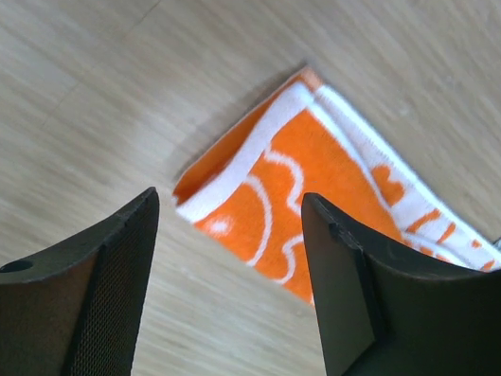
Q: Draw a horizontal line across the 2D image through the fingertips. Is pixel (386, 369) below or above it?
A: below
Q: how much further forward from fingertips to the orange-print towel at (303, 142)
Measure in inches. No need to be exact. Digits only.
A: 3
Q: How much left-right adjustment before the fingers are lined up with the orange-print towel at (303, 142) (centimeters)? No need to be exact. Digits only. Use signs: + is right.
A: 4
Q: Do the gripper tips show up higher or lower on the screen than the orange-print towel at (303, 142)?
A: lower
